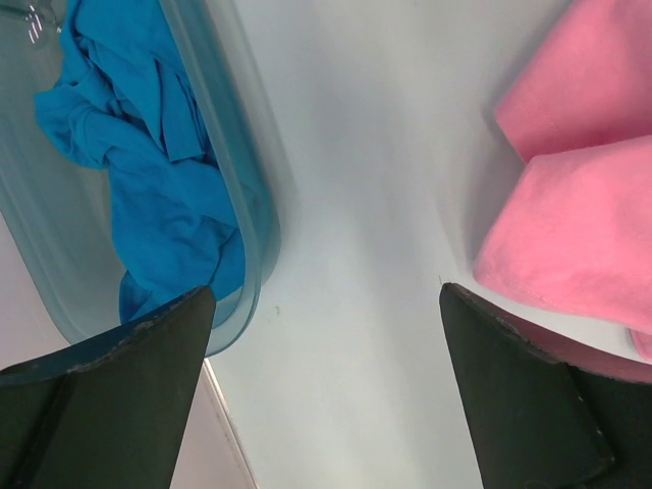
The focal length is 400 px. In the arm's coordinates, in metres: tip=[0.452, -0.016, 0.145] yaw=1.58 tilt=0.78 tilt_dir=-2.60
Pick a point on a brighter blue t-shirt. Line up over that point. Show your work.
Brighter blue t-shirt: at (154, 153)
Spot straight below the gripper: (417, 233)
Offset right in the picture ≈ -0.190 m
Offset up in the picture ≈ 0.054 m
Picture right, in the arm's axes = (cos(yaw), sin(yaw)) = (cos(1.58), sin(1.58)) = (-0.009, 1.000)
Picture up, in the arm's axes = (-sin(yaw), cos(yaw)) = (-1.000, -0.009)
Move = offset right × picture right + offset up × picture up = -0.190 × (-0.009, 1.000) + 0.054 × (-1.000, -0.009) = (-0.052, -0.190) m
Goal = tip + move = (0.452, -0.016) + (-0.052, -0.190) = (0.400, -0.206) m
Length of the move = √((-0.052)² + (-0.190)²) = 0.197 m
Lined up to begin with (within 0.02 m)? 0.197 ≥ 0.02, so no
